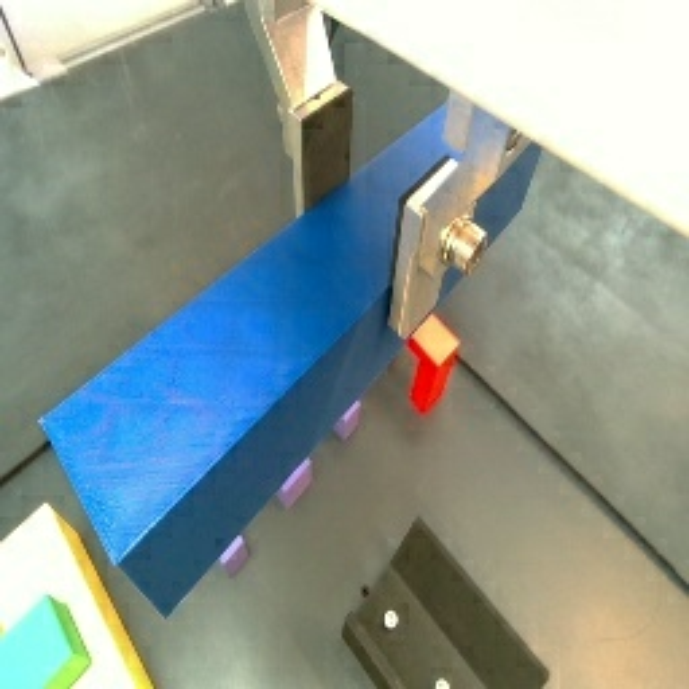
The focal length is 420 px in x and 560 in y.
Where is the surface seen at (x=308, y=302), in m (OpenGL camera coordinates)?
(-0.009, 0.011, -0.139)

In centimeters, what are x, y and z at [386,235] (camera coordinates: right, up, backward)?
(1.8, 3.1, -15.6)

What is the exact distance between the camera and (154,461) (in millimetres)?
108

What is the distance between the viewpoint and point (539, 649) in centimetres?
33.0

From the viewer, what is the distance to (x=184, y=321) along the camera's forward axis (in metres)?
0.13

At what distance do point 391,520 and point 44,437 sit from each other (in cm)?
32.0

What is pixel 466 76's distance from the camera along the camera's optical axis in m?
0.07

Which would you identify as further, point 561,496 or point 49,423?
point 561,496

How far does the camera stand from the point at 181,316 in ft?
0.44

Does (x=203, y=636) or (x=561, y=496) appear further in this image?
(x=561, y=496)

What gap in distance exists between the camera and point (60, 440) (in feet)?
0.36

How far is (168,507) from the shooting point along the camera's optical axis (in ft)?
0.34

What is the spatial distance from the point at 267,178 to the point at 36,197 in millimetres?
229

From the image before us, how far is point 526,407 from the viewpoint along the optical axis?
416 mm

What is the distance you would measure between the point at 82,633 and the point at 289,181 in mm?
394

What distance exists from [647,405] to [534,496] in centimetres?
11.1

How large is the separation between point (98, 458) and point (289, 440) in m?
0.05

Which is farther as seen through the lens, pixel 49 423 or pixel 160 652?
pixel 160 652

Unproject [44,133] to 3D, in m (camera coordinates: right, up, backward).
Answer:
(-0.258, 0.142, -0.369)

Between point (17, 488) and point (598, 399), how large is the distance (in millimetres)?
528

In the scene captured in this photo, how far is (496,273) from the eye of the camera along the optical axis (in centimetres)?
43.4

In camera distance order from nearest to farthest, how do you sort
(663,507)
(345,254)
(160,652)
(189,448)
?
(189,448) < (345,254) < (160,652) < (663,507)

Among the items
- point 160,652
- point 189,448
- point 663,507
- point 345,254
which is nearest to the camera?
point 189,448
